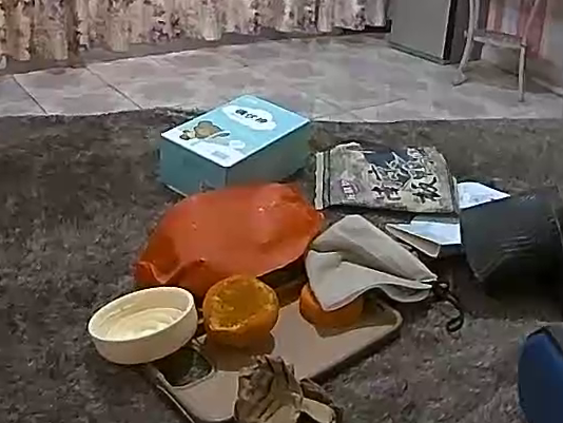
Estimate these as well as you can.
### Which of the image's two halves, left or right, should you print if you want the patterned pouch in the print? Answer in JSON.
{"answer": "right"}

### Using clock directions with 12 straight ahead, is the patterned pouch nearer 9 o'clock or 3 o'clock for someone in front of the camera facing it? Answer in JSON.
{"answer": "9 o'clock"}

